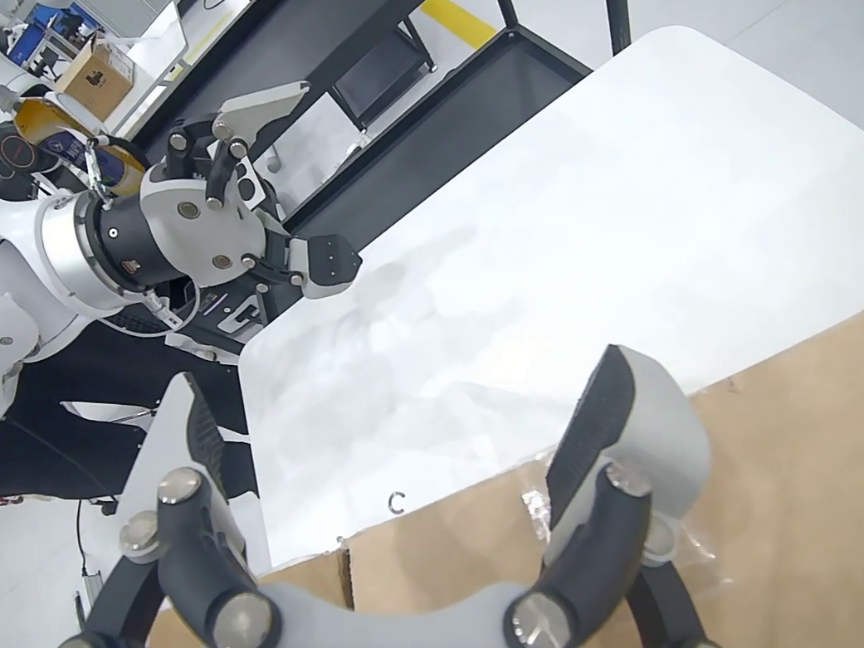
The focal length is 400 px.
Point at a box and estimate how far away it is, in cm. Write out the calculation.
Pixel: (100, 76)
Edges: (74, 59), (125, 96)
Span in pixels = √((125 - 74)² + (96 - 59)²) = 63 px
True span ≈ 17.2 cm
Distance = focal length · true span / span in pixels = 400 · 17.2 / 63 = 109.2 cm
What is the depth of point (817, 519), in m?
0.094
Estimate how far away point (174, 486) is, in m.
0.077
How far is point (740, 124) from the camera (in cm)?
29.3
